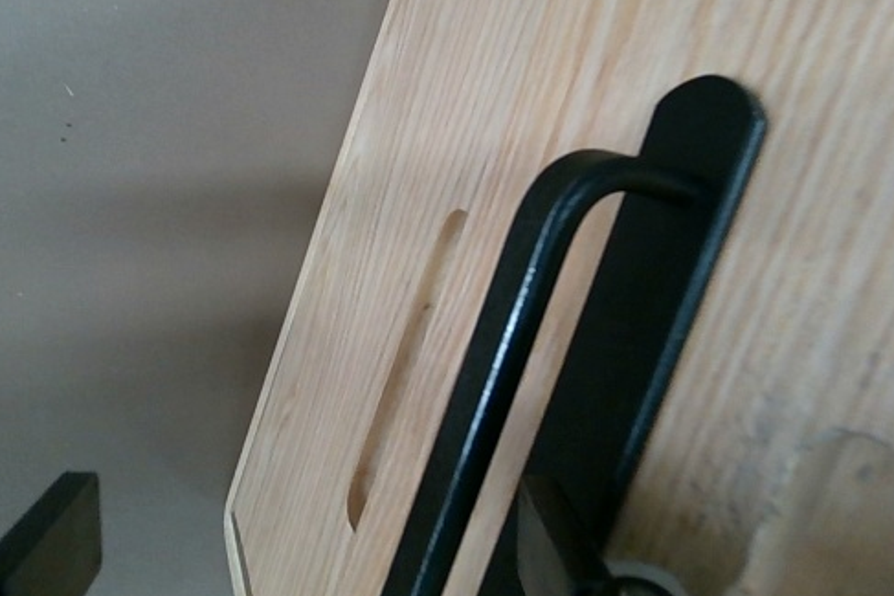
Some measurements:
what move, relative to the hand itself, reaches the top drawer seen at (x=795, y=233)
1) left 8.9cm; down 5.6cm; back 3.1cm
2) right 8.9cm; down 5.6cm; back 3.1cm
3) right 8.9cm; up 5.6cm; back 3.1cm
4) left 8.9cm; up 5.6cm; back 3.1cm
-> 3
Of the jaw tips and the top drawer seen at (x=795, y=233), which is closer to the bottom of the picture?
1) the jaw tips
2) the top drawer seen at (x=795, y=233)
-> 1
